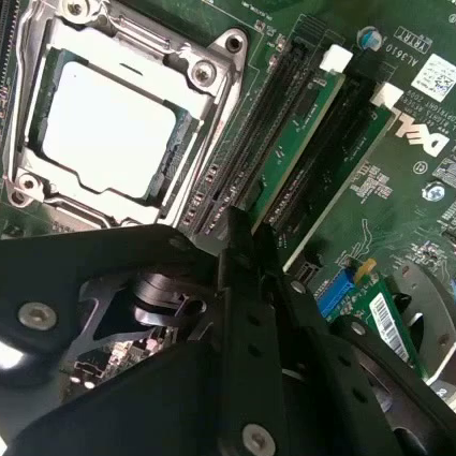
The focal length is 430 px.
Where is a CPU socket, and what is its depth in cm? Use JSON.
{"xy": [123, 104], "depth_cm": 15.2}
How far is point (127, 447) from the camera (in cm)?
6.3
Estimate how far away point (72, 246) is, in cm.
9.5
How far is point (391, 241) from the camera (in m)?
0.178
